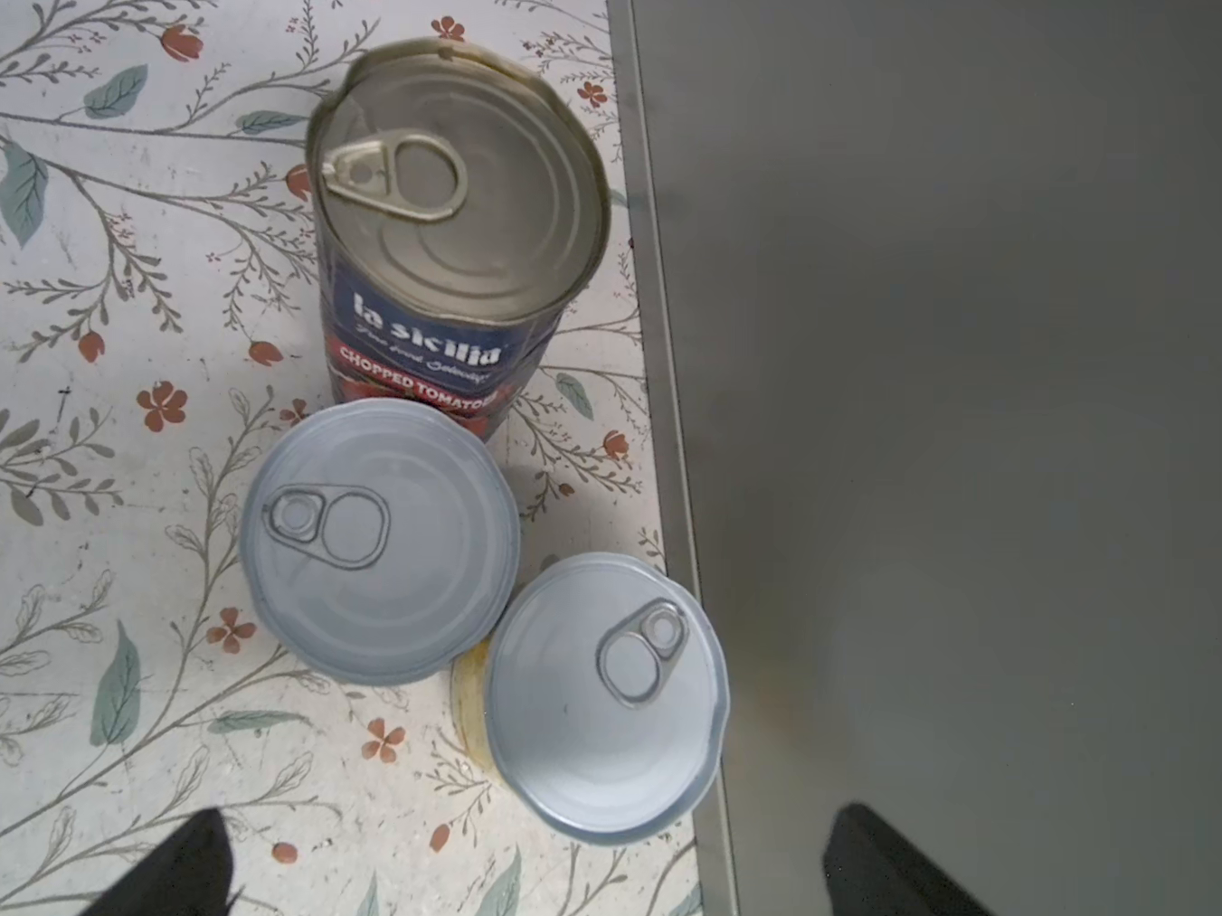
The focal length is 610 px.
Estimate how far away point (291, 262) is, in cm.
24.3
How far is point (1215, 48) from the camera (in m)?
0.101
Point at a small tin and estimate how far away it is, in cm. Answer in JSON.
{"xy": [380, 544], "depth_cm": 16.6}
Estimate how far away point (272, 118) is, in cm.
25.6
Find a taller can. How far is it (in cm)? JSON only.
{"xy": [459, 179], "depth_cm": 14.7}
